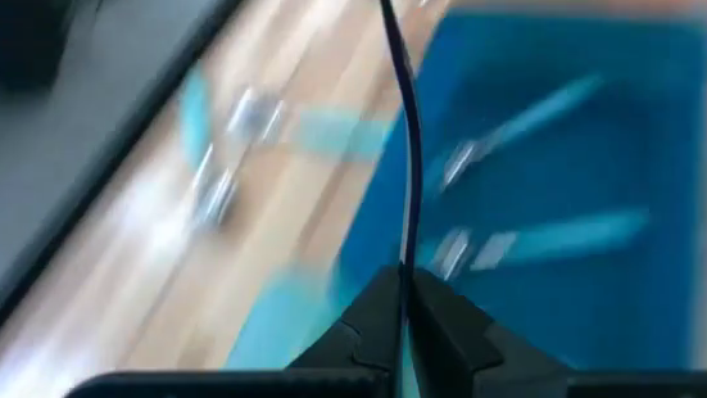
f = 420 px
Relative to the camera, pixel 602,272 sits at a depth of twenty-seven centimetres.
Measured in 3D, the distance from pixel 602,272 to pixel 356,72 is twenty-eight centimetres.
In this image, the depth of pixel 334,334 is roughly seven centimetres.
